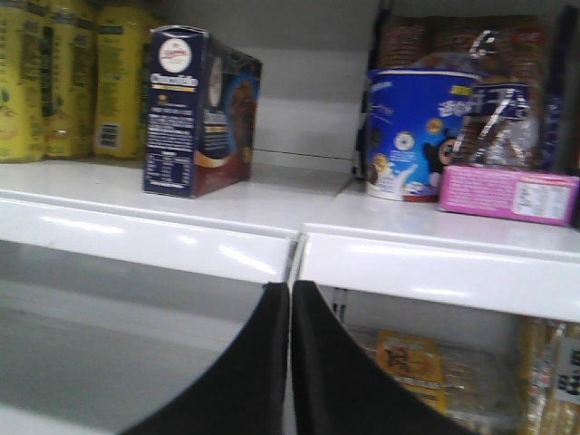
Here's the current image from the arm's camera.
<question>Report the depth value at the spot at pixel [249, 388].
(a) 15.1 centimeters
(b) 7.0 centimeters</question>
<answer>(b)</answer>
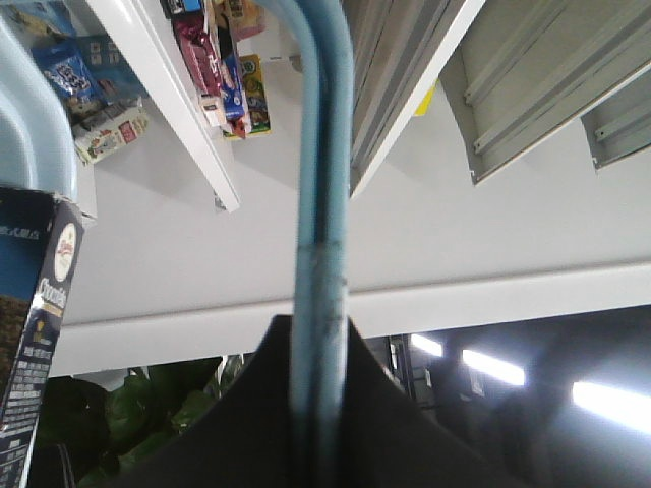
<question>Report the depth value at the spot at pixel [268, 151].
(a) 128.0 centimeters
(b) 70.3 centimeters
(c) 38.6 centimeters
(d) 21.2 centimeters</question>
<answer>(a)</answer>
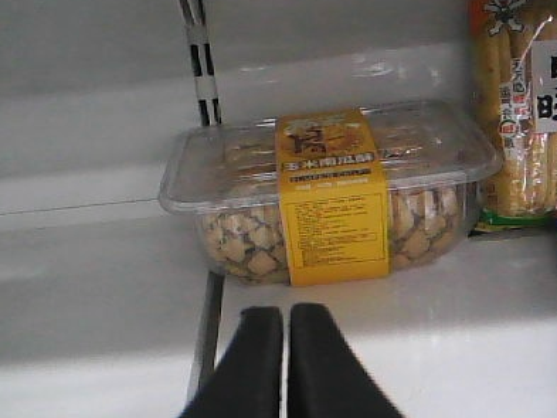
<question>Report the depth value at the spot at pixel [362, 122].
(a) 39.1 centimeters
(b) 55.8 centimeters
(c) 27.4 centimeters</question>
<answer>(b)</answer>
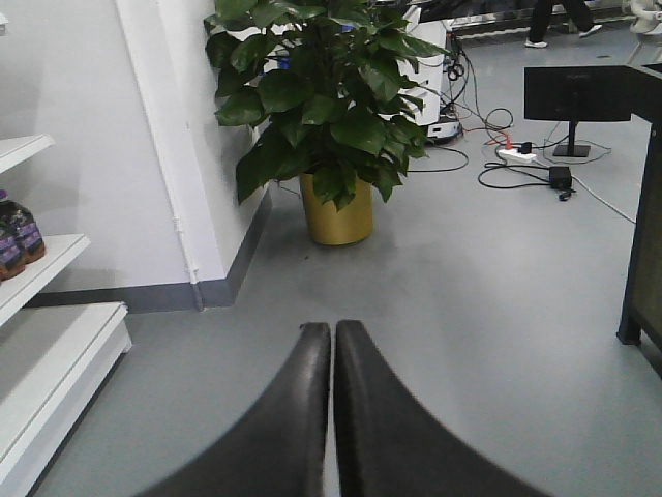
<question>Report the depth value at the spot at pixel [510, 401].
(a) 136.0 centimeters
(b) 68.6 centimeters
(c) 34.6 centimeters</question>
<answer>(a)</answer>
